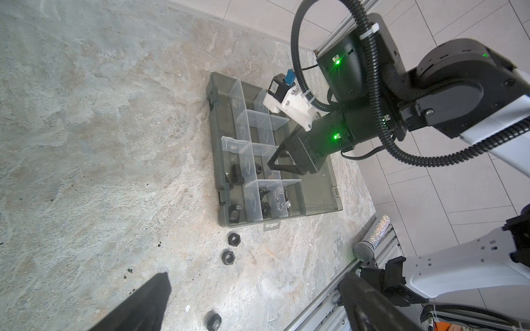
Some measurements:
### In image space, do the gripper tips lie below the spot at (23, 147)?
Yes.

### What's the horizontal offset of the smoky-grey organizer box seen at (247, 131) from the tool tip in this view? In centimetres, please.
Left: 1.4 cm.

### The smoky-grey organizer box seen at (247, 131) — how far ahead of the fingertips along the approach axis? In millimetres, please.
About 330 mm.

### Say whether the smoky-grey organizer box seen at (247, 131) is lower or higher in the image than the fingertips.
Higher.

